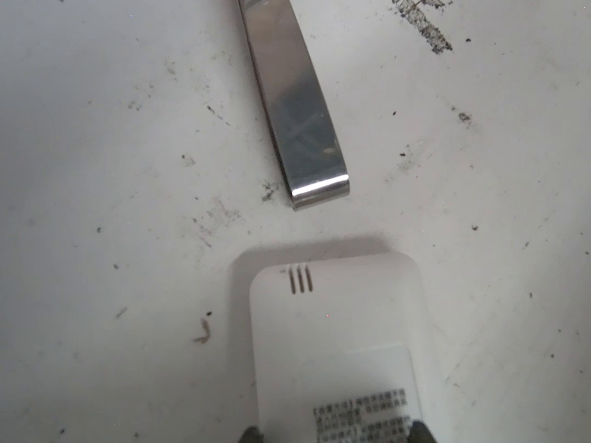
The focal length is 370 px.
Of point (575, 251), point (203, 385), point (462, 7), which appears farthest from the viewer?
point (462, 7)

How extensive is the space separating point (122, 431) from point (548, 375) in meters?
0.133

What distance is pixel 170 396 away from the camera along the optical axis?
110mm

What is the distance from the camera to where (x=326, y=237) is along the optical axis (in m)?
0.127

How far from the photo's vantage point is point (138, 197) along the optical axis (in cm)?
12.7

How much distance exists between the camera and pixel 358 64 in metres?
0.150

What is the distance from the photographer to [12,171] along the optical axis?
0.417ft

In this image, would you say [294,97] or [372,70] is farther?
[372,70]

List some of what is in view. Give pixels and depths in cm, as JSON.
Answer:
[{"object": "white remote control", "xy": [334, 341], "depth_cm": 10.1}]

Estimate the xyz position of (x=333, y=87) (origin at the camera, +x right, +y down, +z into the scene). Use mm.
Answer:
(15, -49, 145)

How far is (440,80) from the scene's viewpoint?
151 millimetres

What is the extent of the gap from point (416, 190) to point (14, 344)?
0.132 meters

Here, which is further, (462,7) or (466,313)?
(462,7)

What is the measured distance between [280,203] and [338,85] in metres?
0.052

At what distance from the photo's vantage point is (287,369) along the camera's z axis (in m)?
0.099

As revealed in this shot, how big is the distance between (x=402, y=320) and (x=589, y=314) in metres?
0.078

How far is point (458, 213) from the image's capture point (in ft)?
0.435

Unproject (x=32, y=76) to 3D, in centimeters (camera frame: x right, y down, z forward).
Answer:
(-8.9, -4.6, 13.8)
